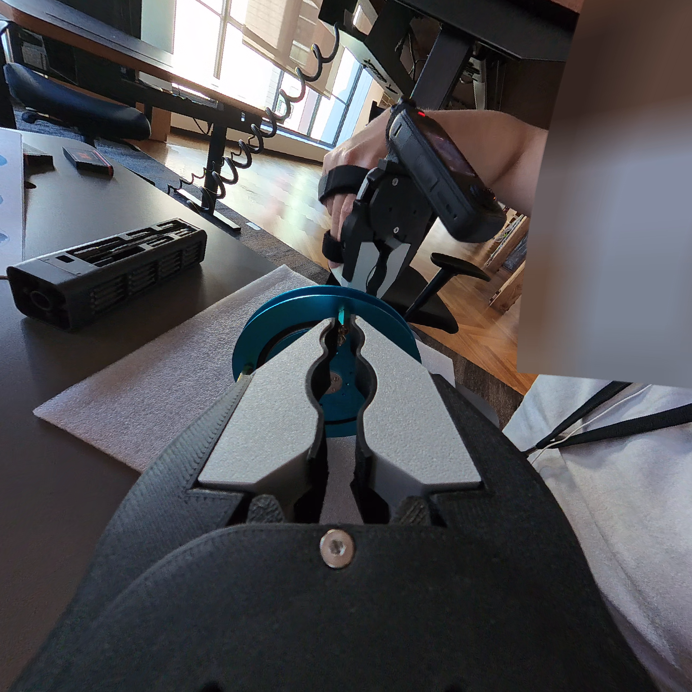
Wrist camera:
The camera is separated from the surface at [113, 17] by 1477 mm.
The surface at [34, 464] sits 146 mm from the camera.
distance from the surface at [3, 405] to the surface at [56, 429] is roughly 32 mm
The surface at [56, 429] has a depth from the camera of 161 mm.
